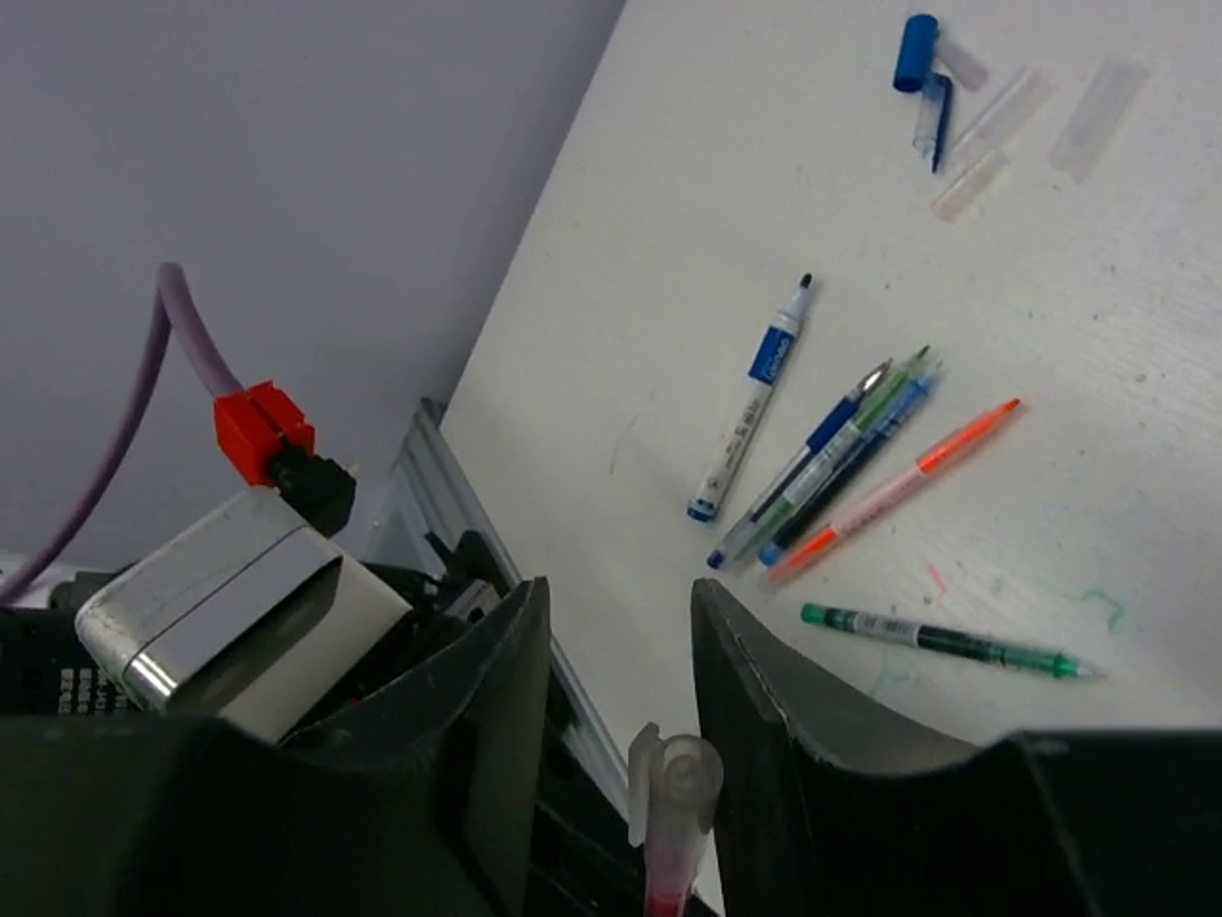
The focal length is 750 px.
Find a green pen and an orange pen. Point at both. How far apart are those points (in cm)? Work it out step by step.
Green pen: at (944, 639), depth ≈ 28.7 cm
Orange pen: at (898, 488), depth ≈ 31.5 cm
Gap across the image ≈ 5.8 cm
Depth gap = 31.5 - 28.7 = 2.8 cm
Straight-line distance = √(gap across the image² + depth gap²) = √(5.8² + 2.8²) = 6.4 cm
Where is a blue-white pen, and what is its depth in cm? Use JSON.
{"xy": [751, 402], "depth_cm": 38.7}
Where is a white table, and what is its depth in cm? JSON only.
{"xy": [1070, 383], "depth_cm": 27.6}
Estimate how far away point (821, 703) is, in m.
0.085
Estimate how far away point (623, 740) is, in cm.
42.9
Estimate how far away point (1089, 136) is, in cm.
28.7
